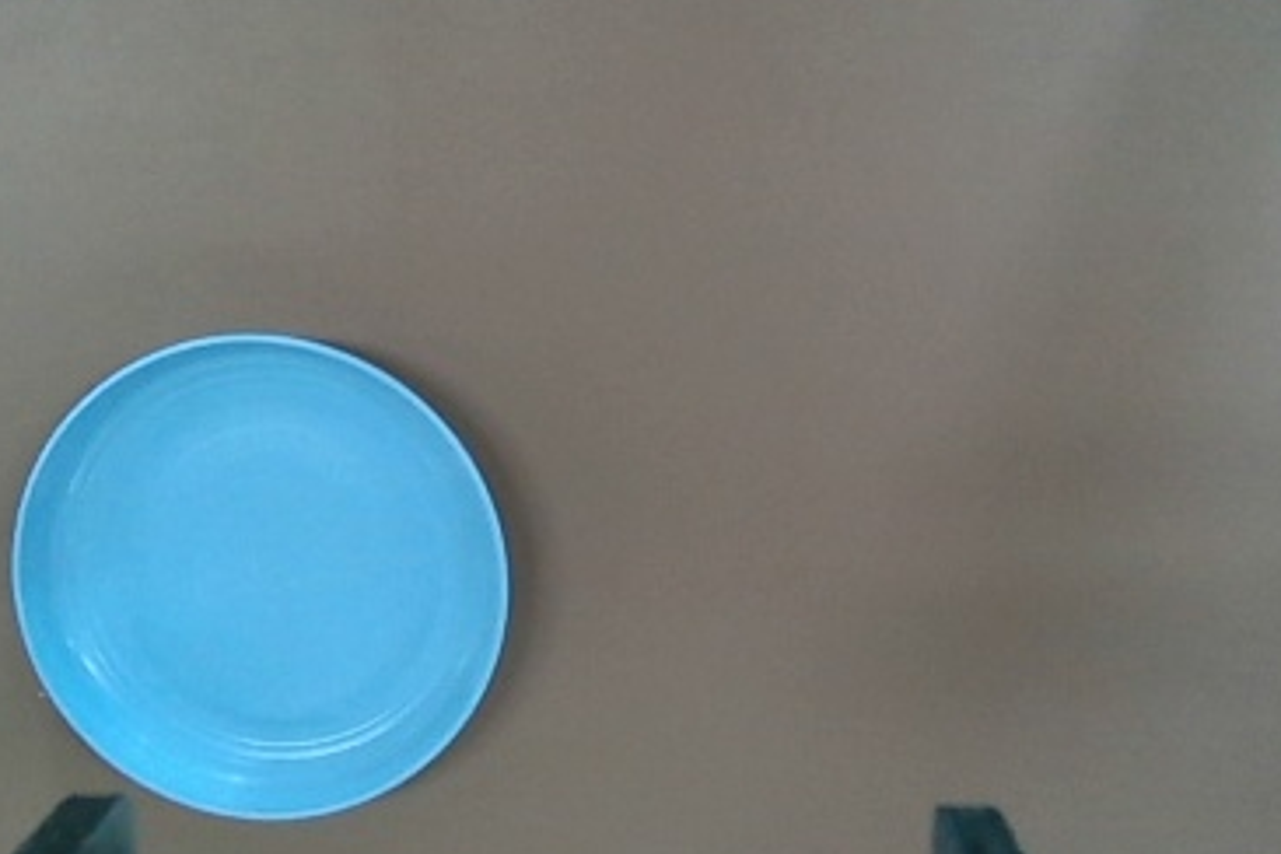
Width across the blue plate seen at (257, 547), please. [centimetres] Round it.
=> I'd estimate 20 centimetres.
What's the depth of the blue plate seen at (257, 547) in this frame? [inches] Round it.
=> Estimated at 22 inches.
